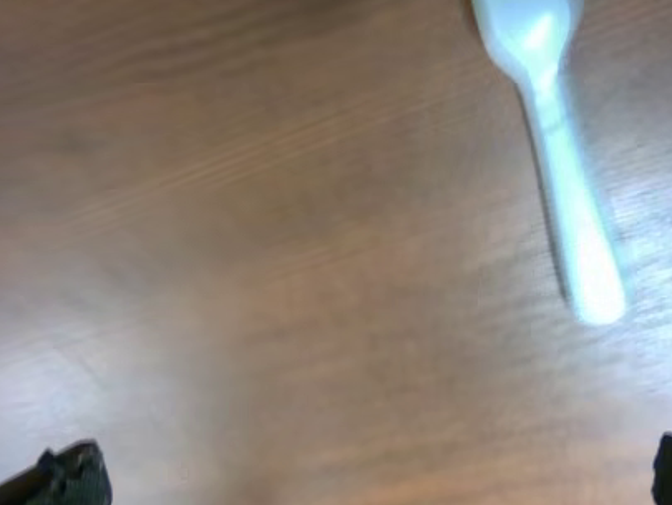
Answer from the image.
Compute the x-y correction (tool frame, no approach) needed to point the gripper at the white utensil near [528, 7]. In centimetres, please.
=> 4.6 to the right, 7.7 up
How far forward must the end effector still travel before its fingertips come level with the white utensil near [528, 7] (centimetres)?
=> 10.1
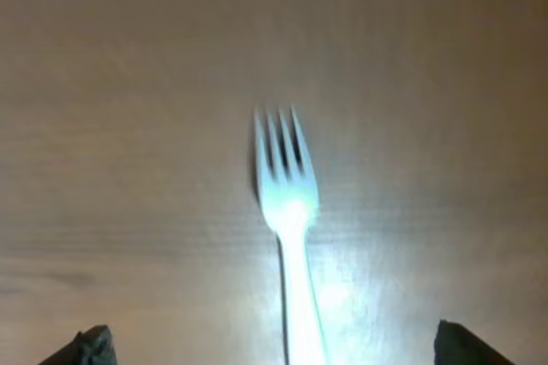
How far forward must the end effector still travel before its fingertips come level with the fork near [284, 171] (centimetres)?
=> 11.3
